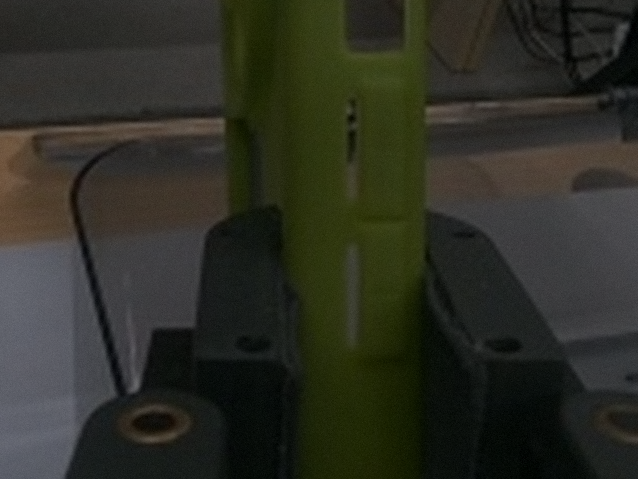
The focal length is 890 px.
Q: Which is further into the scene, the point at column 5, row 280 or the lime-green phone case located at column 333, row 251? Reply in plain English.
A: The farther one is the point at column 5, row 280.
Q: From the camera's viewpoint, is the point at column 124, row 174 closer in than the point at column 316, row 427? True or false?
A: False
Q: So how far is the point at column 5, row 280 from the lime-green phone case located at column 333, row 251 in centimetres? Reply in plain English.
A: My estimate is 22.4 cm.
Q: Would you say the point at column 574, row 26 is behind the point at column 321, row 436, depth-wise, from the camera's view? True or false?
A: True
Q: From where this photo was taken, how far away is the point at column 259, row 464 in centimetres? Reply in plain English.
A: The camera is 8.0 cm from the point at column 259, row 464.
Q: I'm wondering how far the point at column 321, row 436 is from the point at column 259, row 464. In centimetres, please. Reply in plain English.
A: I'd say 1.4 cm.
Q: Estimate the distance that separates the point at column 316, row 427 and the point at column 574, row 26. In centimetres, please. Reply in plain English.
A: It comes to 196.7 cm.
